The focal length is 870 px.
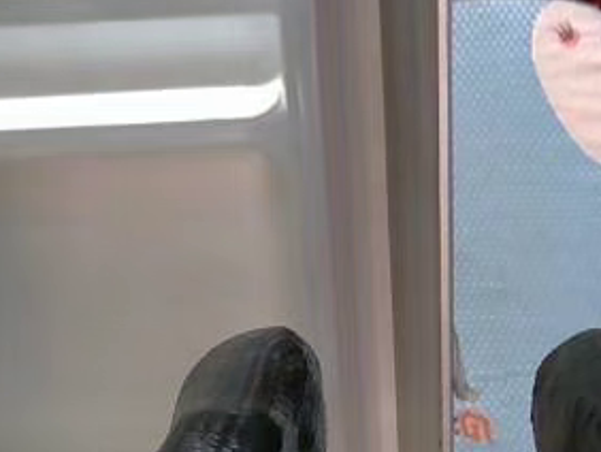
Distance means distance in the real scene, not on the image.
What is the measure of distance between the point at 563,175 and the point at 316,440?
731 mm

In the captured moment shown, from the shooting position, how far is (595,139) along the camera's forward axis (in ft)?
2.581

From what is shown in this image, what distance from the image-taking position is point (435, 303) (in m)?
0.440

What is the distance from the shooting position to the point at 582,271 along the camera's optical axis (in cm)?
75.7

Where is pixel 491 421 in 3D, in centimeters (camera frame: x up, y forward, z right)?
(-16.5, 71.2, 16.2)

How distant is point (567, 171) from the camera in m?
0.781

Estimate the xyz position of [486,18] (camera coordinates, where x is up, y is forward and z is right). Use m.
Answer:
(0.191, 0.814, 0.173)

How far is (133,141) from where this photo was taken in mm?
394

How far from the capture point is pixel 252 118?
38.8 centimetres

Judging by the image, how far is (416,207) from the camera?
0.420 metres

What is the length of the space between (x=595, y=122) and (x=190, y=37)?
1.711ft

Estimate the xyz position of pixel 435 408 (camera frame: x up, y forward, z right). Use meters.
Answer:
(-0.099, 0.461, 0.074)

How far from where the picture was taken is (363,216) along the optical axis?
0.386m

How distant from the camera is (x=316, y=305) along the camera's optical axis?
1.319ft
